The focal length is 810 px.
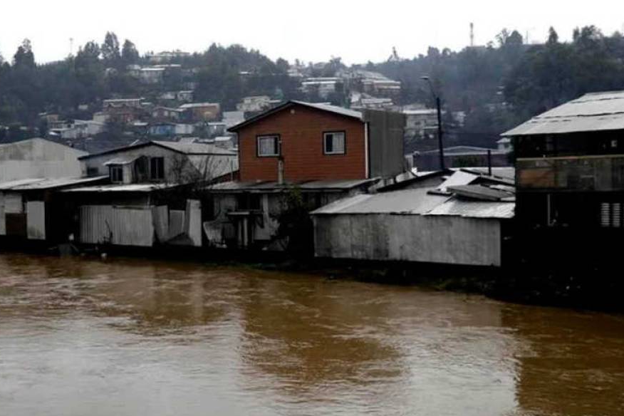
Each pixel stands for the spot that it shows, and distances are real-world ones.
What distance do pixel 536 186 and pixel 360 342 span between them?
6745 mm

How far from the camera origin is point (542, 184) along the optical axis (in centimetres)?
1942

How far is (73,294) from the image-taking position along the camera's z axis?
69.0ft

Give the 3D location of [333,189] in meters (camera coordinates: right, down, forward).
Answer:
(0.66, -0.55, 24.72)

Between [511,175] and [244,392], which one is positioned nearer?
[244,392]

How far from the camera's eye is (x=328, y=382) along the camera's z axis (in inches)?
504

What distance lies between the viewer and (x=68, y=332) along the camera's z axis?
54.0ft

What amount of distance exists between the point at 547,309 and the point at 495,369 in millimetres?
5096

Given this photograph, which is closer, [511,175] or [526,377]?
[526,377]

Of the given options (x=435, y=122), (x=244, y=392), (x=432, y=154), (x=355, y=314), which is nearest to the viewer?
(x=244, y=392)

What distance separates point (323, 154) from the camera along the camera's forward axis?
27240mm

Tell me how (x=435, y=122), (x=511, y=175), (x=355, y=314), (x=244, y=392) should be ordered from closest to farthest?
(x=244, y=392), (x=355, y=314), (x=511, y=175), (x=435, y=122)

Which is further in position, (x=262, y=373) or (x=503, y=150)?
(x=503, y=150)

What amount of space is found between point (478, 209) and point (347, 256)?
4174 millimetres

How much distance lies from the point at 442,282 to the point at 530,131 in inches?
173

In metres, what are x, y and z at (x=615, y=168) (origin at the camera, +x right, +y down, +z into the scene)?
(6.93, -0.90, 18.61)

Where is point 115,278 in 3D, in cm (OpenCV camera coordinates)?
(-574, 204, 2367)

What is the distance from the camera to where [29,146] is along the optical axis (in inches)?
1537

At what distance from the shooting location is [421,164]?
5034 centimetres

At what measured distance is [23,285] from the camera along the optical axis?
2274 cm

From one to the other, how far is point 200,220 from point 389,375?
14.7m

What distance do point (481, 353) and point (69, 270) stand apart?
15314 mm

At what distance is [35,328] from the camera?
16885 mm
